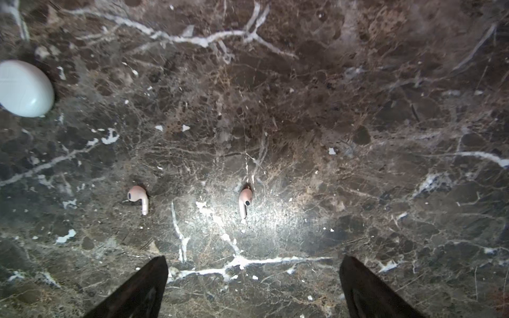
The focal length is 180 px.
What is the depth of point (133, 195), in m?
0.19
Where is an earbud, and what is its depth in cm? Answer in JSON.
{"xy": [136, 194], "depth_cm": 18.9}
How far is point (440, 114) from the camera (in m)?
0.16
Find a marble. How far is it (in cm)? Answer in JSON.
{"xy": [338, 105], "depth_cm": 16.8}
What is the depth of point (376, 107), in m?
0.17
